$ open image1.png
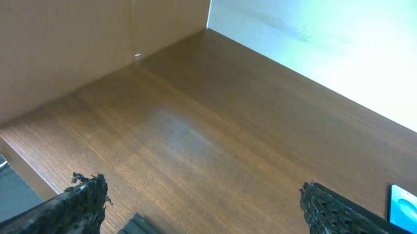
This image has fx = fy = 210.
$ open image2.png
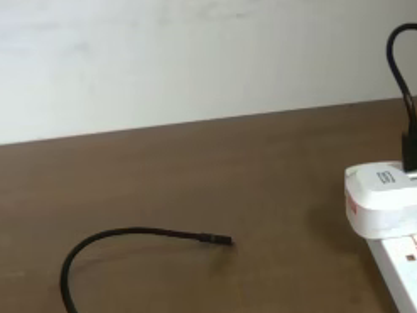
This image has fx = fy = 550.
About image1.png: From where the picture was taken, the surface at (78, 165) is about 42.0 cm away.
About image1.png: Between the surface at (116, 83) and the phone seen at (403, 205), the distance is 78.6 cm.
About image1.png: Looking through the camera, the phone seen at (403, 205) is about 48.9 cm away.
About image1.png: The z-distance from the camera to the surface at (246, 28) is 85.3 cm.
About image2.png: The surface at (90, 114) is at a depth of 62.6 cm.
